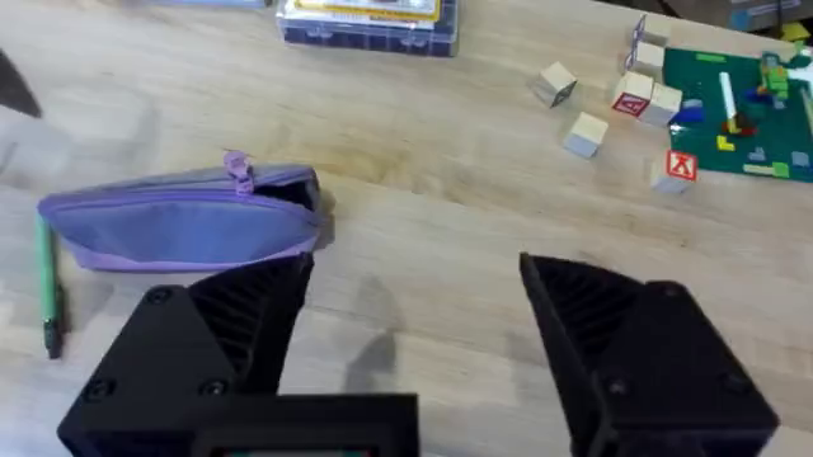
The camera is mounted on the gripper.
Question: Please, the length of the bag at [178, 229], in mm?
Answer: 223mm

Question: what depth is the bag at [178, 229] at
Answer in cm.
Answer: 37.2cm

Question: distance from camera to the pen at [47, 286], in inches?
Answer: 16.0in

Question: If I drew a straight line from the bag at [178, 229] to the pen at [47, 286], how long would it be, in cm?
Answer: 14.6cm

